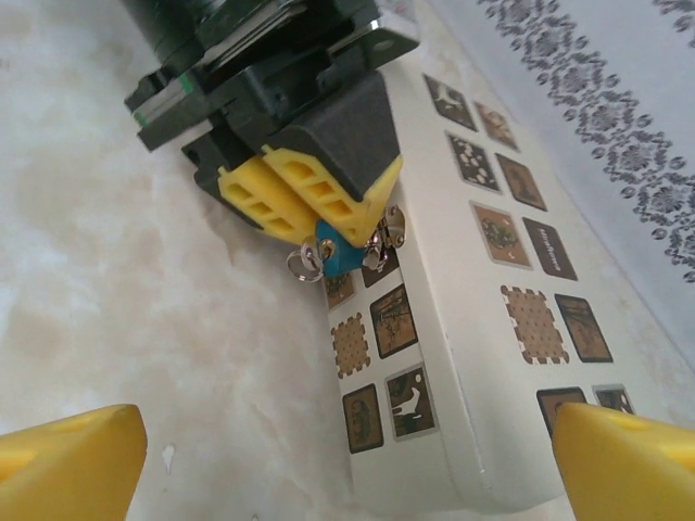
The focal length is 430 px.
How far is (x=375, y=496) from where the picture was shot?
18.7 centimetres

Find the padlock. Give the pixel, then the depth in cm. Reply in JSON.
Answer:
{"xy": [340, 256], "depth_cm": 18.1}

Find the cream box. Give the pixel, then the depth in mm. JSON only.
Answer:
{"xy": [456, 358], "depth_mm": 162}

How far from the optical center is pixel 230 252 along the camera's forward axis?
9.93 inches

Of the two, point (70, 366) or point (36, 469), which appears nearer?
point (36, 469)

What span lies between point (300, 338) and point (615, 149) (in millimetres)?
473

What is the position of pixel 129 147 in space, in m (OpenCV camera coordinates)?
(-0.129, -0.070, 0.251)

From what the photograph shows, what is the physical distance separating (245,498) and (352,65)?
194 millimetres

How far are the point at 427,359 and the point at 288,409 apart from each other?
0.303 ft

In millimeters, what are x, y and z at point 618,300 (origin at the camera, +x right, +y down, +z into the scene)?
(294, 38, 460)

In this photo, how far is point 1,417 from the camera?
0.167 meters

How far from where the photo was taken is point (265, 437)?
8.38 inches

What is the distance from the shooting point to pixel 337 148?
0.144 meters

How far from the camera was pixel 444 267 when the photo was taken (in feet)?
0.613

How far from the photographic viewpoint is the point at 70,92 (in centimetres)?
24.8

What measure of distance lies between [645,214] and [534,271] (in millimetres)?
380

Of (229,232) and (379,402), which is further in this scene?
(229,232)

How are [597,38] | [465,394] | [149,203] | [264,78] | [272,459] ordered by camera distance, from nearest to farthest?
[264,78] → [465,394] → [272,459] → [149,203] → [597,38]

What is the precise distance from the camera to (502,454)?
0.495ft
